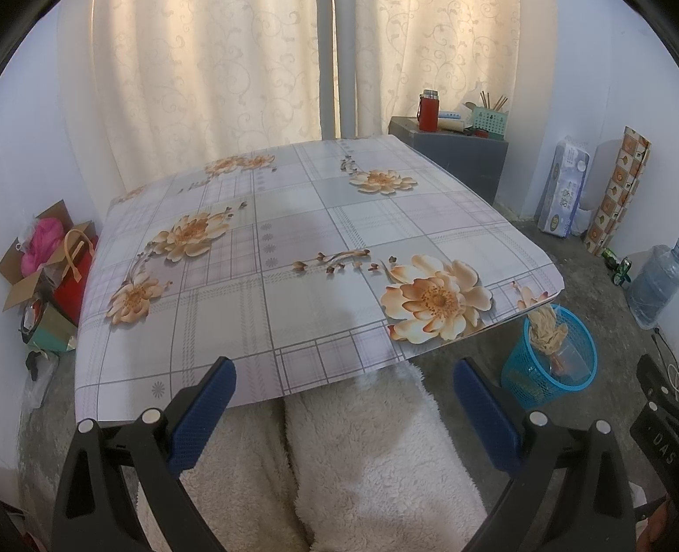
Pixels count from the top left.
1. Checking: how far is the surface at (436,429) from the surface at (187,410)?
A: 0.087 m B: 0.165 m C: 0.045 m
B
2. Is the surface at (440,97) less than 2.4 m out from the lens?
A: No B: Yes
B
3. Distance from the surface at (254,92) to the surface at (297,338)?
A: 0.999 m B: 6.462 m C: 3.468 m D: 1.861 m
A
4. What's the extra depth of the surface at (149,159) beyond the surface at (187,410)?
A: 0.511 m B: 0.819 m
B
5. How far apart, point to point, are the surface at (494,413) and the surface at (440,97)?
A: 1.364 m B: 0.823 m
A
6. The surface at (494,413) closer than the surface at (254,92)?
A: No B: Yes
B
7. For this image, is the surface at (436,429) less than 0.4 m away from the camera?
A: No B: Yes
B
